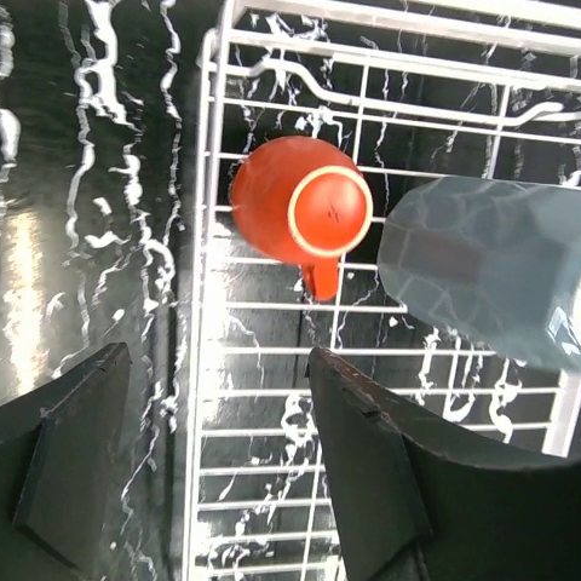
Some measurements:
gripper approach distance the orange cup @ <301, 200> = 8 centimetres
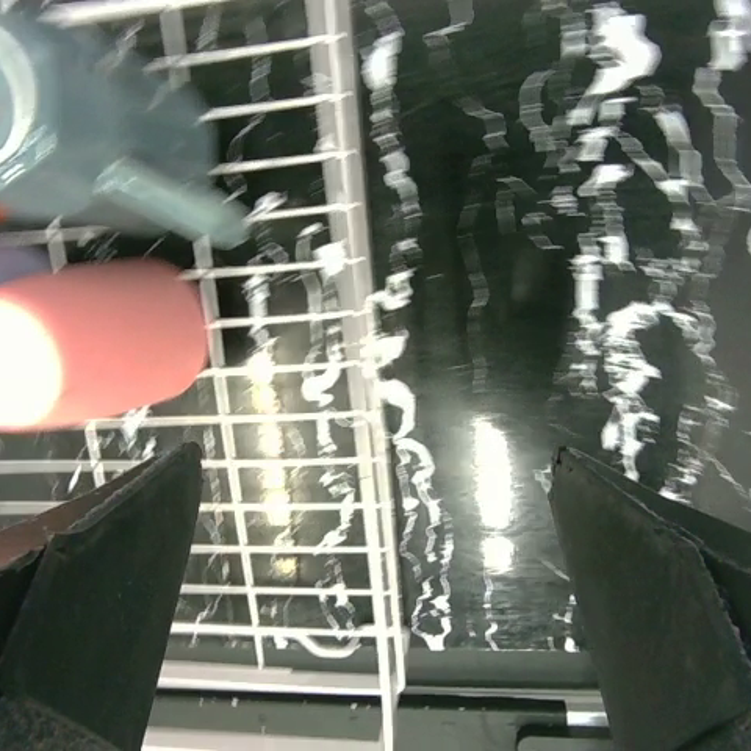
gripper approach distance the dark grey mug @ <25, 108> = 12 centimetres
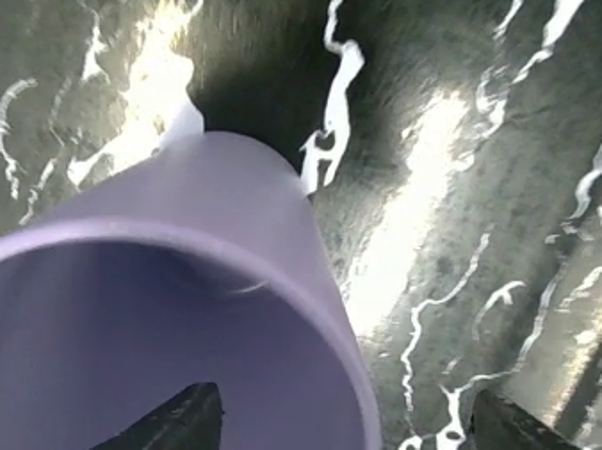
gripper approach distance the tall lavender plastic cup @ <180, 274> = 8 centimetres
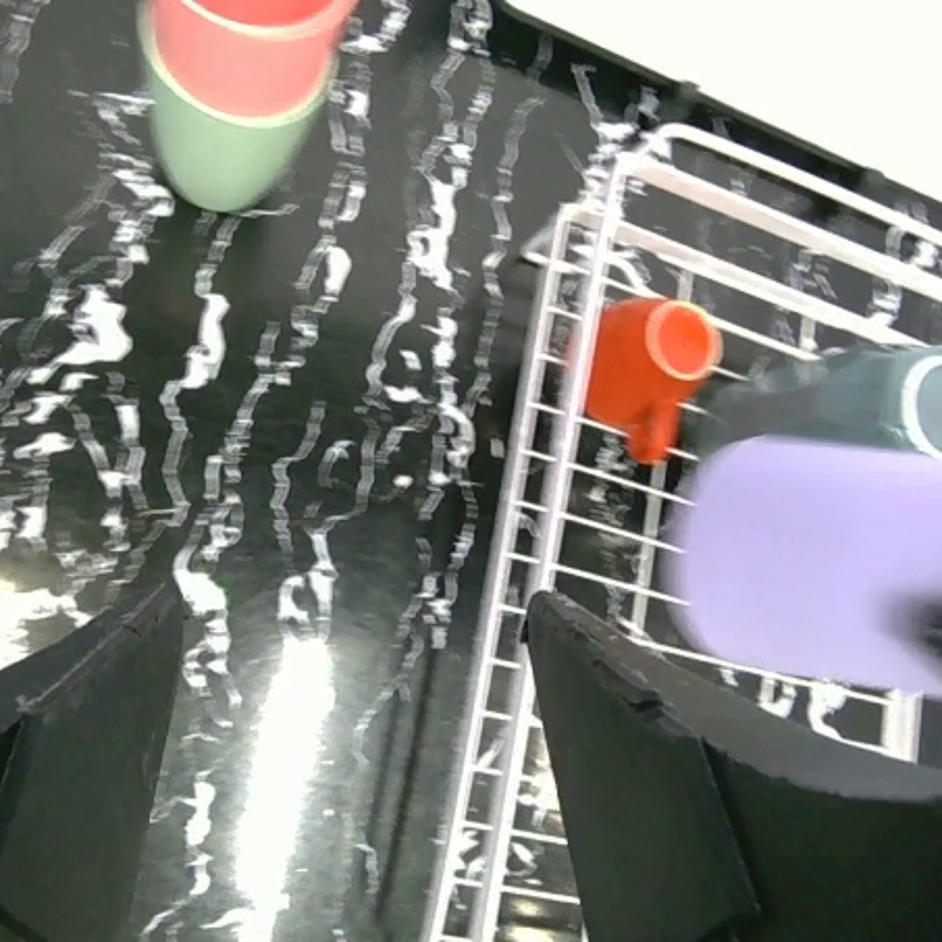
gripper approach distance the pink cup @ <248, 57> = 23 centimetres
